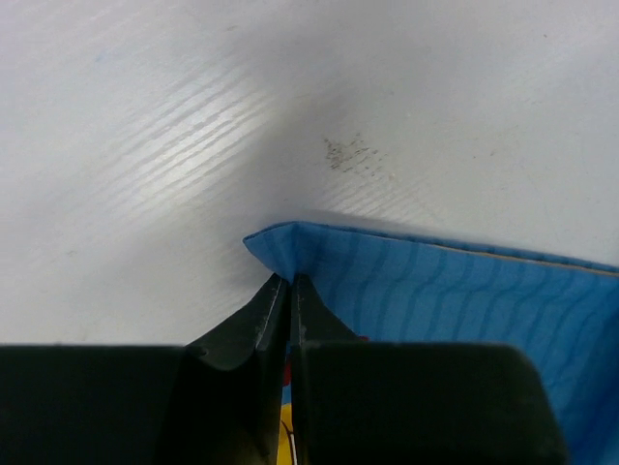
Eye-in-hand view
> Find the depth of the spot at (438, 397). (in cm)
~3 centimeters
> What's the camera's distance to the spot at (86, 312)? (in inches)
~6 inches
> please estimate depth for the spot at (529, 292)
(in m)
~0.16 meters
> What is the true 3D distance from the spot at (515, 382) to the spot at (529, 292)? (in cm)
~14 centimeters
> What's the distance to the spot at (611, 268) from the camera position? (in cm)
~16 centimeters
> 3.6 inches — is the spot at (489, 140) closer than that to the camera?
no
